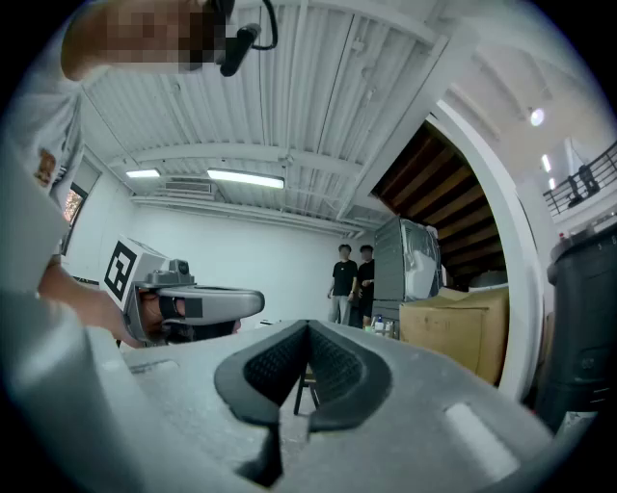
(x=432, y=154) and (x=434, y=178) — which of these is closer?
(x=432, y=154)

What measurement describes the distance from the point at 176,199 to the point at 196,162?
107.1cm

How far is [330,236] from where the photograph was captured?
350.1 cm

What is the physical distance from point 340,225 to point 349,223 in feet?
0.916

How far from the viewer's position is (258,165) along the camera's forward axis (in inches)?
85.26

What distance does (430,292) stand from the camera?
1.087 meters

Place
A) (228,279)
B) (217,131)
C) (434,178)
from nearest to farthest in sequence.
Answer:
(434,178), (217,131), (228,279)

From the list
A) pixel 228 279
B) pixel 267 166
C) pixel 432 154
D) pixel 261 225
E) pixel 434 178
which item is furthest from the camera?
pixel 261 225

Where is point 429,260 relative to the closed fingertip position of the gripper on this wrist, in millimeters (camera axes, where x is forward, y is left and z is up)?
(1098, -1200, -105)

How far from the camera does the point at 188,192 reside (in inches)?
96.45

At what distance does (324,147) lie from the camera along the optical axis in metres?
1.767

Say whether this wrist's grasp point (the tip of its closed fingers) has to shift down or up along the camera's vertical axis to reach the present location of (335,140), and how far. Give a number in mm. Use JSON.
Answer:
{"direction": "up", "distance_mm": 1410}

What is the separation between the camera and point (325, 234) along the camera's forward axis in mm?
3494

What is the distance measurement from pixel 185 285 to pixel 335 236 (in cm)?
348.1

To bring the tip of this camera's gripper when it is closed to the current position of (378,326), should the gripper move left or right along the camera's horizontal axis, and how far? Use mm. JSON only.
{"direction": "right", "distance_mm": 471}

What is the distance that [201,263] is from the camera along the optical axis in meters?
2.746

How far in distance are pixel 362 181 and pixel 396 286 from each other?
1489 mm

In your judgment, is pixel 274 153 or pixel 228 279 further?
pixel 228 279

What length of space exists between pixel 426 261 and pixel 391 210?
1.260m

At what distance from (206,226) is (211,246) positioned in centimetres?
54.6

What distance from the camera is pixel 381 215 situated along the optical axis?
9.816ft

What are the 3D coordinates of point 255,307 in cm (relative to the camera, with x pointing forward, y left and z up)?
(13.7, 5.5, -6.4)

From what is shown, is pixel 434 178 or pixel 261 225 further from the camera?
pixel 261 225

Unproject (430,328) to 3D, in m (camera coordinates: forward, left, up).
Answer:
(0.515, -0.575, -0.401)

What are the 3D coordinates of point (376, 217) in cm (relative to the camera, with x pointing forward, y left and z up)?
(307.8, -150.6, 62.2)

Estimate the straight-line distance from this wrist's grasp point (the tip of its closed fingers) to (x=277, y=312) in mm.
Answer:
2997

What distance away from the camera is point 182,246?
2.755 m
